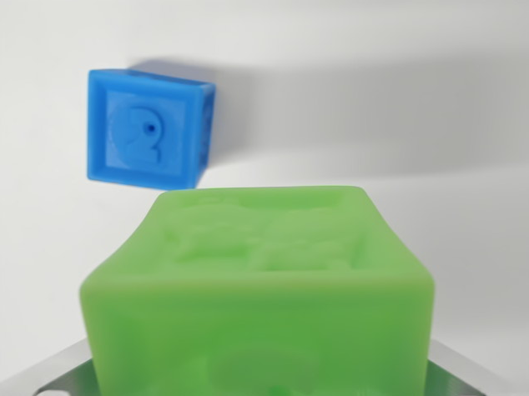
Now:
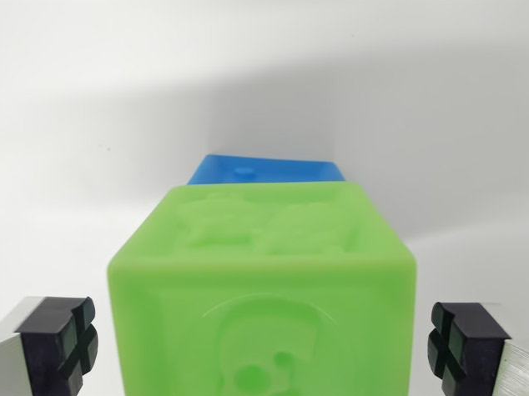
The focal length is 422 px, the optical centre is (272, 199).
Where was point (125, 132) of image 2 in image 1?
[69, 48]
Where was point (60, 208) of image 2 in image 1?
[20, 100]
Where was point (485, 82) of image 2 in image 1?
[317, 35]
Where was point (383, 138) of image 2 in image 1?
[249, 69]
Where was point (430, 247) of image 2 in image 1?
[282, 152]
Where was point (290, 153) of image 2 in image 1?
[185, 74]
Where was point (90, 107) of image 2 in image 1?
[46, 28]
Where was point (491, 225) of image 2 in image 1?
[323, 140]
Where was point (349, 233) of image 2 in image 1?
moved
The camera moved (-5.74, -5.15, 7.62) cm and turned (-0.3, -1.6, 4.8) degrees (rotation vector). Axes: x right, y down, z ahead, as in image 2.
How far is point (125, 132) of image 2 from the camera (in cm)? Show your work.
In image 1: (69, 48)
Lens distortion: small
Corrected for the turn = (69, 48) rotated by (0.3, 1.6, -4.8) degrees = (71, 64)
Shift in y = 64 - 132 = -68 px
Pixels from centre = 64 - 199 = -135 px
Depth = (focal length * move down - pixels from centre * move ahead) / shift = (422 * (-5.15) - (-135) * 7.62) / (-68) = (-2173.3 - (-1028.7)) / (-68) = -1144.6 / (-68) = 16.8 cm
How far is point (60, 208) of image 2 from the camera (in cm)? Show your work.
In image 1: (20, 100)
Lens distortion: small
Corrected for the turn = (20, 100) rotated by (0.3, 1.6, -4.8) degrees = (28, 120)
Shift in y = 120 - 208 = -88 px
Pixels from centre = 120 - 199 = -79 px
Depth = (focal length * move down - pixels from centre * move ahead) / shift = (422 * (-5.15) - (-79) * 7.62) / (-88) = (-2173.3 - (-601.98)) / (-88) = -1571.32 / (-88) = 17.9 cm
